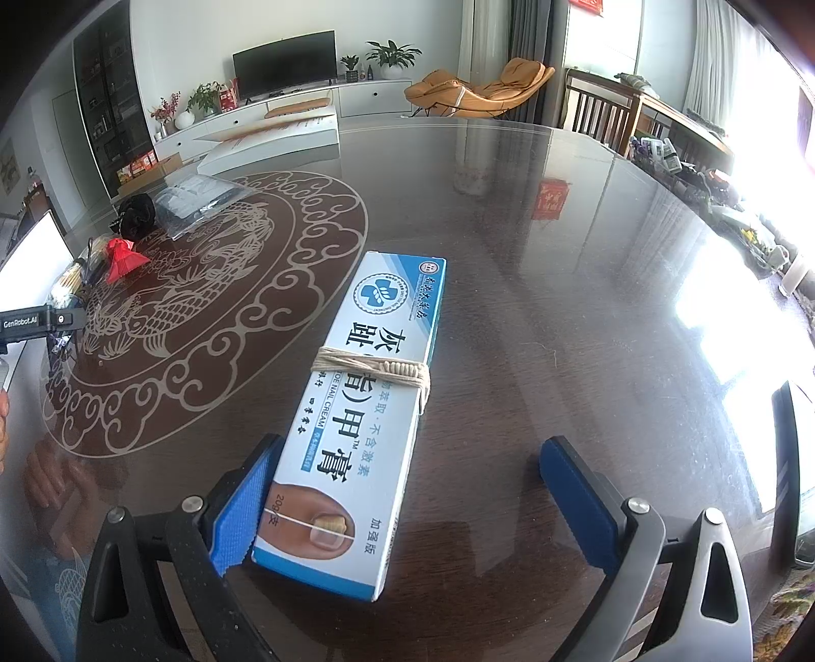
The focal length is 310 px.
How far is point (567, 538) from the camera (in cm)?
8.8
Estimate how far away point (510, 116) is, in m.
1.804
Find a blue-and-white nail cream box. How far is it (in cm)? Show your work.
Position in the image: (367, 396)
Endpoints: (298, 404), (417, 433)
Span in the image = sqrt((417 - 298)^2 + (433 - 404)^2) = 122 px
Actual span: about 3.7 cm
Distance = focal length * actual span / span in the image = 310 * 3.7 / 122 = 9.4 cm
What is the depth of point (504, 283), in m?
0.164
